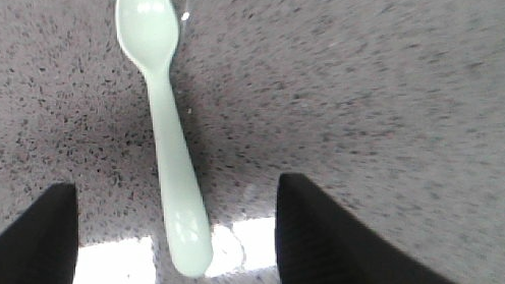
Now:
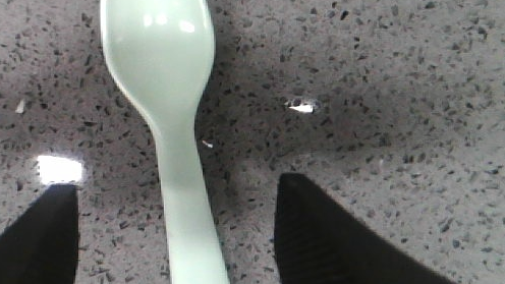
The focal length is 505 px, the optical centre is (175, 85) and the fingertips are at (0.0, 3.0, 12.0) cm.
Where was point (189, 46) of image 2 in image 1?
[164, 19]
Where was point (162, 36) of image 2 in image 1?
[148, 13]
